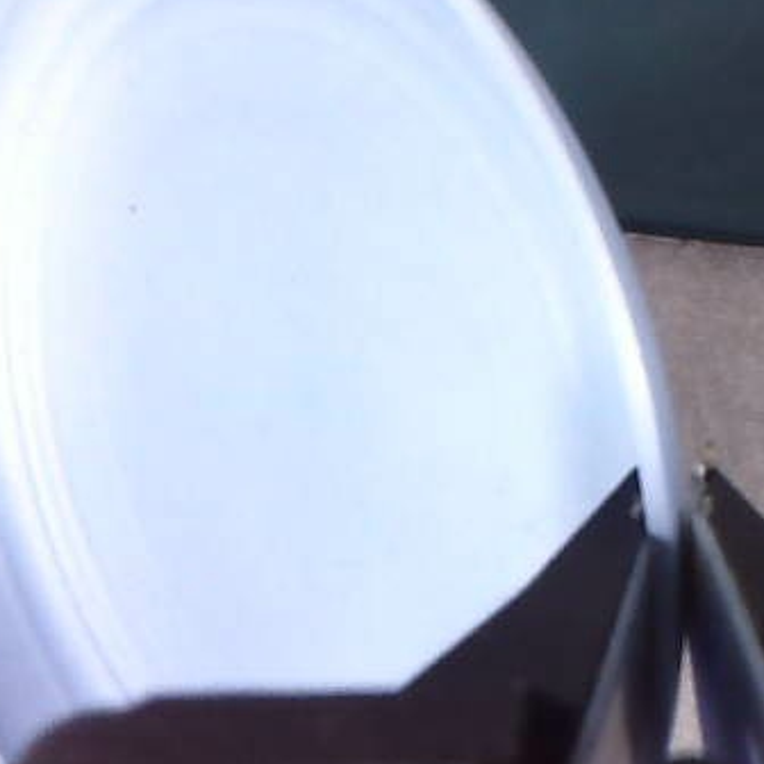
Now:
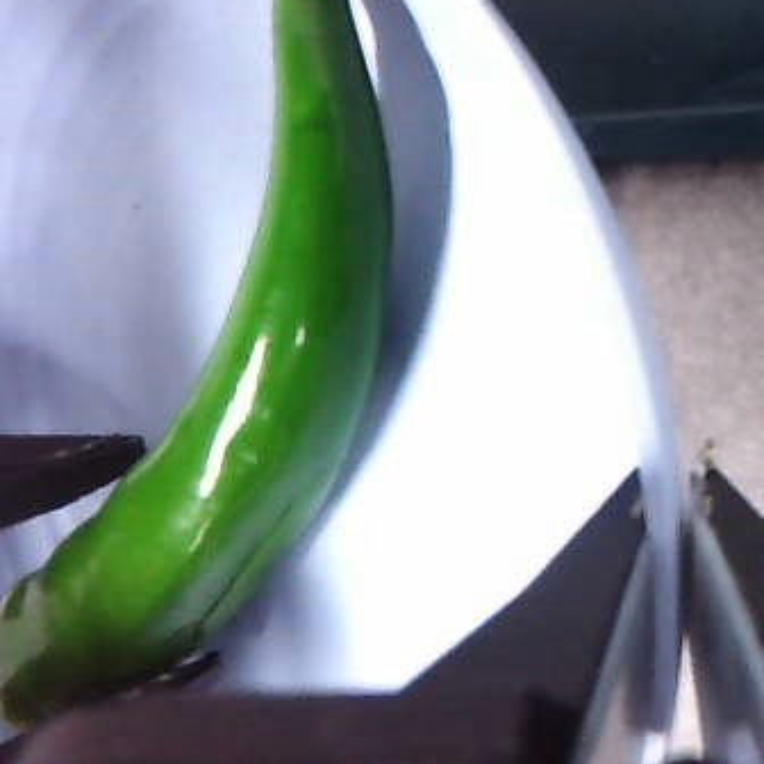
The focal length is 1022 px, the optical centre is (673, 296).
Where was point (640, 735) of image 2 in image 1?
moved
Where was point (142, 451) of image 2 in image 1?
hidden
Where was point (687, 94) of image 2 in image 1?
[677, 192]
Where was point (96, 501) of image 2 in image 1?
hidden
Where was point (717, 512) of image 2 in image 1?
on the gripper
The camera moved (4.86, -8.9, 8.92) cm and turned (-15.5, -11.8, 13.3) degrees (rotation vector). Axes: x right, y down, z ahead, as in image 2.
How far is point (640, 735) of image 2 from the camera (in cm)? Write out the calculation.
Same point in image 1: it moved, so can't triangulate
Depth: about 11.2 cm
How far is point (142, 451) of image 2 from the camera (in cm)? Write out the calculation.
Same point in image 1: hidden, so can't triangulate
Depth: about 19.9 cm
